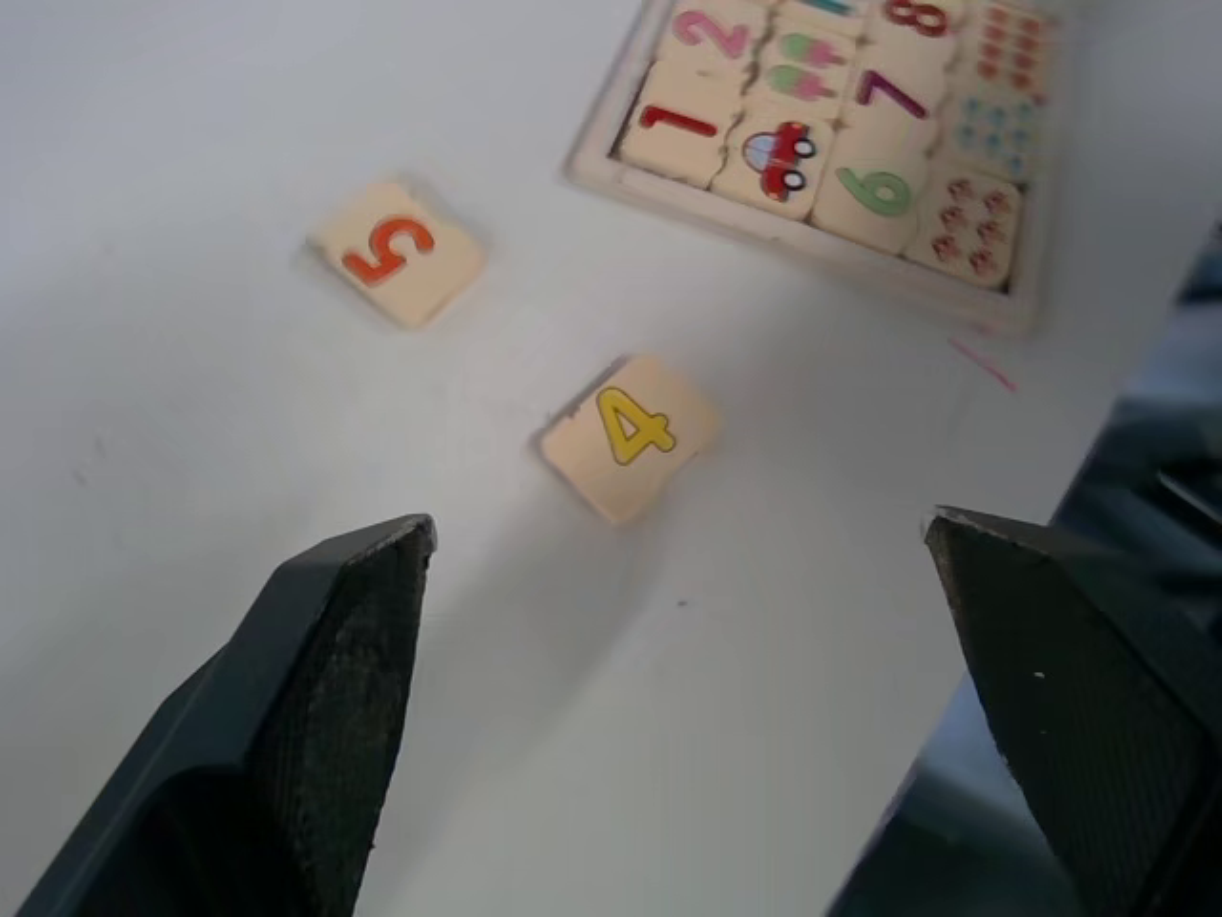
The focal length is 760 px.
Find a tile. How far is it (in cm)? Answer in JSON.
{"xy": [621, 444], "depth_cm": 17.2}
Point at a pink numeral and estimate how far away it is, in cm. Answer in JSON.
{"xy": [728, 42], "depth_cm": 21.5}
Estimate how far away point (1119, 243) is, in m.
0.210
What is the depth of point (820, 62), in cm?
21.6
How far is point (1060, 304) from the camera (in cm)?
20.0
